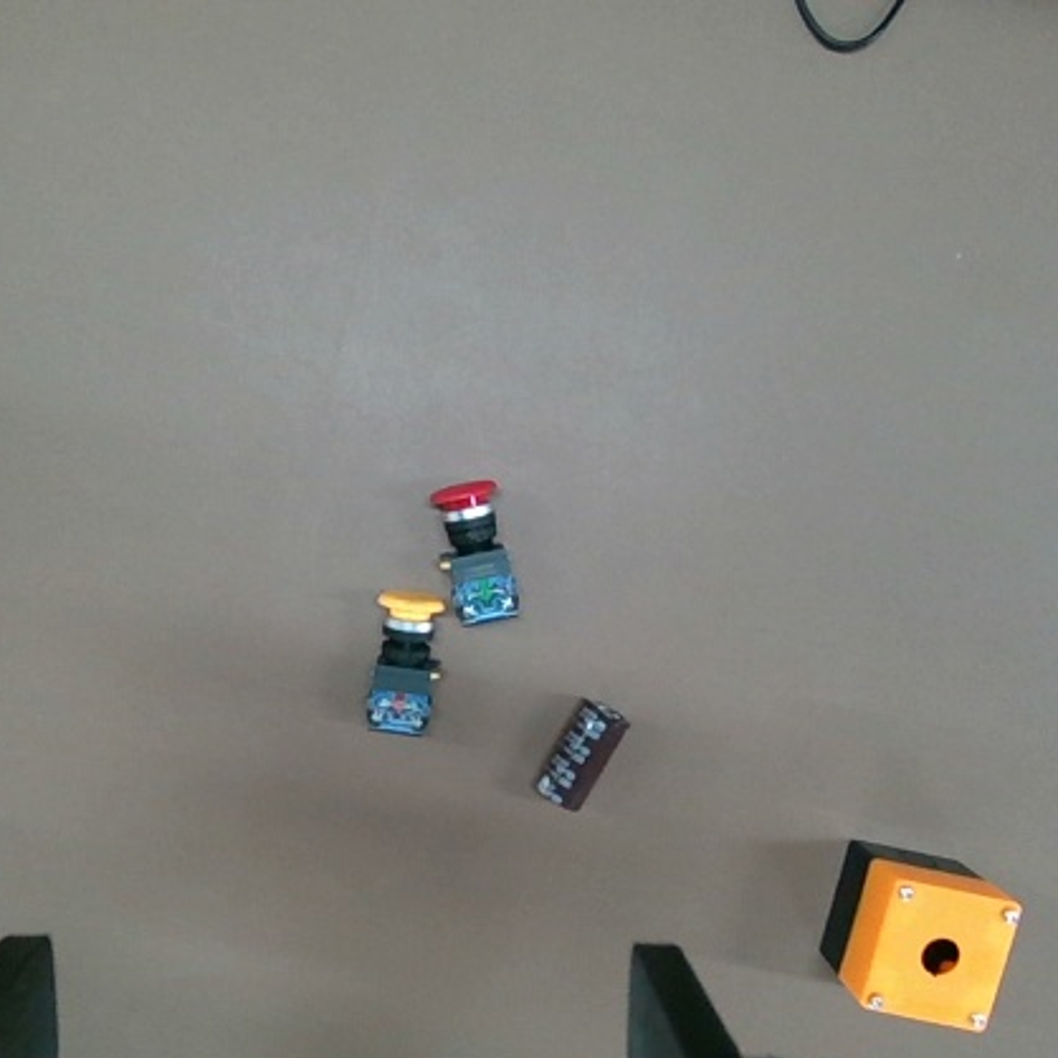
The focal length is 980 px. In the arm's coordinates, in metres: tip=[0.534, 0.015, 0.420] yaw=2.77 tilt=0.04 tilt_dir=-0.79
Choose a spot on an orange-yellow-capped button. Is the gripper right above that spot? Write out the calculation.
Orange-yellow-capped button: at (406, 664)
Spot straight below the gripper: (413, 643)
Gap right in the picture ≈ -0.004 m
Gap up in the picture ≈ -0.011 m
Picture right, in the arm's axes = (cos(yaw), sin(yaw)) = (cos(2.77), sin(2.77)) = (-0.932, 0.363)
Picture up, in the arm's axes = (-sin(yaw), cos(yaw)) = (-0.363, -0.932)
Move = gap right · picture right + gap up · picture up = -0.004 · (-0.932, 0.363) + (-0.011) · (-0.363, -0.932) = (0.008, 0.009) m
Target = tip + move = (0.534, 0.015) + (0.008, 0.009) = (0.542, 0.024) m
Distance to move = √(0.008² + 0.009²) = 0.012 m
Lined up (within 0.02 m)? 0.012 < 0.02, so yes
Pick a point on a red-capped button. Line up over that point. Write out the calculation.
Red-capped button: at (474, 542)
Spot straight below the gripper: (413, 643)
Gap right in the picture ≈ 0.035 m
Gap up in the picture ≈ 0.058 m
Picture right, in the arm's axes = (cos(yaw), sin(yaw)) = (cos(2.77), sin(2.77)) = (-0.932, 0.363)
Picture up, in the arm's axes = (-sin(yaw), cos(yaw)) = (-0.363, -0.932)
Move = gap right · picture right + gap up · picture up = 0.035 · (-0.932, 0.363) + 0.058 · (-0.363, -0.932) = (-0.054, -0.041) m
Target = tip + move = (0.534, 0.015) + (-0.054, -0.041) = (0.480, -0.026) m
Distance to move = √((-0.054)² + (-0.041)²) = 0.068 m
Lined up before the move (within 0.02 m)? 0.068 ≥ 0.02, so no
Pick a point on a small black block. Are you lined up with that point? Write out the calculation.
Small black block: at (580, 750)
Spot straight below the gripper: (413, 643)
Gap right in the picture ≈ 0.095 m
Gap up in the picture ≈ -0.063 m
Picture right, in the arm's axes = (cos(yaw), sin(yaw)) = (cos(2.77), sin(2.77)) = (-0.932, 0.363)
Picture up, in the arm's axes = (-sin(yaw), cos(yaw)) = (-0.363, -0.932)
Move = gap right · picture right + gap up · picture up = 0.095 · (-0.932, 0.363) + (-0.063) · (-0.363, -0.932) = (-0.066, 0.093) m
Target = tip + move = (0.534, 0.015) + (-0.066, 0.093) = (0.468, 0.108) m
Distance to move = √((-0.066)² + 0.093²) = 0.114 m
Lined up (within 0.02 m)? 0.114 ≥ 0.02, so no
